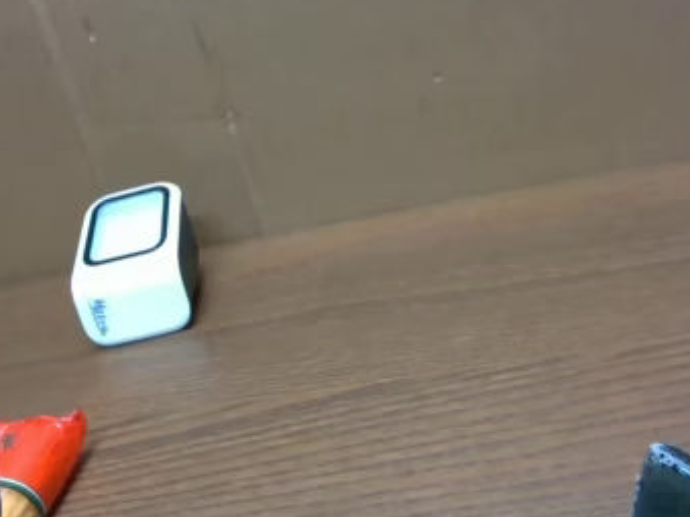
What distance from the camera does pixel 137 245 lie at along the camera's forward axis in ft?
1.72

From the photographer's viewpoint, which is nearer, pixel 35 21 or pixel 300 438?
pixel 300 438

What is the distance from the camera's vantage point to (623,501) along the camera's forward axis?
0.991ft

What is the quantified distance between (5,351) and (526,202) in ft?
1.56

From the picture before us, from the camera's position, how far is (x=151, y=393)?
0.46 meters

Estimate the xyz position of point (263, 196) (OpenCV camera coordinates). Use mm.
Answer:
(-81, -61, 644)

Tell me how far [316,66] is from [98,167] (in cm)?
24.1

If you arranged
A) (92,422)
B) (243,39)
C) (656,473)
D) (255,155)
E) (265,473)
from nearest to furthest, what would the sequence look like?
1. (656,473)
2. (265,473)
3. (92,422)
4. (243,39)
5. (255,155)

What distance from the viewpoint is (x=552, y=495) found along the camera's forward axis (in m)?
0.31

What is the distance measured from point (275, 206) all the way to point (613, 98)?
1.056 feet

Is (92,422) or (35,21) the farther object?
(35,21)

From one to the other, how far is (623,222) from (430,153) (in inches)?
7.03

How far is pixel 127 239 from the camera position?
1.750 feet

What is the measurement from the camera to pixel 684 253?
0.47 metres

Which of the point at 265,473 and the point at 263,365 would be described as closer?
the point at 265,473

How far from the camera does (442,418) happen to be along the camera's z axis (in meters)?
0.37

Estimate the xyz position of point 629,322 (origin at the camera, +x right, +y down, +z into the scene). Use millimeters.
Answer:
(173, 39, 412)

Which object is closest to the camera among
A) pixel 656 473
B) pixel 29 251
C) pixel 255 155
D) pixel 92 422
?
pixel 656 473

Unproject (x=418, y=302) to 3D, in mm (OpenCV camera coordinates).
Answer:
(52, 32, 486)

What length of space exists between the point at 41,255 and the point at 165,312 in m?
0.26

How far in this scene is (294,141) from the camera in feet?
2.02

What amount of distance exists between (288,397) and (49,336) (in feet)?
0.89

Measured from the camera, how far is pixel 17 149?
0.64 meters
